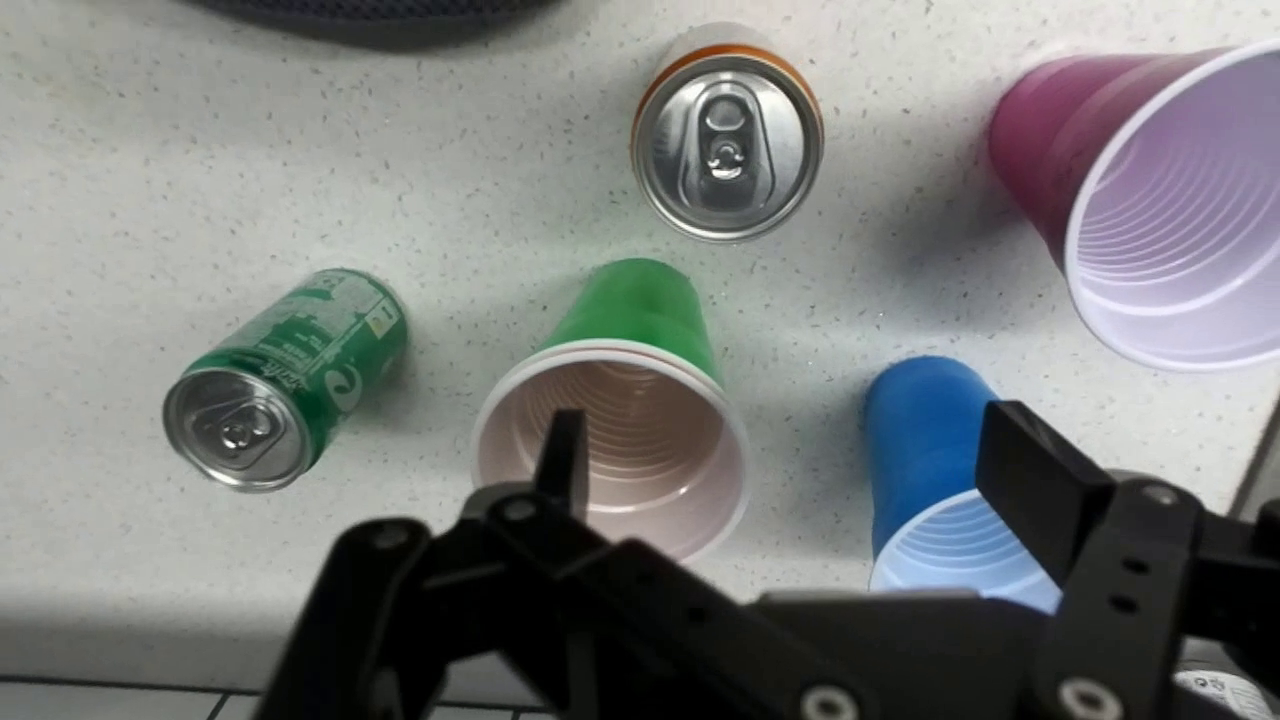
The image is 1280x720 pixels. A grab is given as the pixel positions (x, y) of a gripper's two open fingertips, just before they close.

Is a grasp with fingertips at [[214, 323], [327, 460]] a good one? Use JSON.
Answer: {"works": true}

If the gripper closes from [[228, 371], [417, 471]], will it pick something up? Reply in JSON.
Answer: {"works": false, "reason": "finger_hits_object"}

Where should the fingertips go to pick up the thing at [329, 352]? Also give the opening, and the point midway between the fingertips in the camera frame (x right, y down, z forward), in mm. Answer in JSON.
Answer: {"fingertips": [[192, 325], [352, 458]], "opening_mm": 79, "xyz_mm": [-148, 14, 294]}

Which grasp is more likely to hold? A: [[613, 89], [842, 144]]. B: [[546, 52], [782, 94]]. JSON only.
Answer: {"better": "A", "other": "finger_hits_object"}

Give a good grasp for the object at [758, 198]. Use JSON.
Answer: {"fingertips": [[606, 139], [850, 122]]}

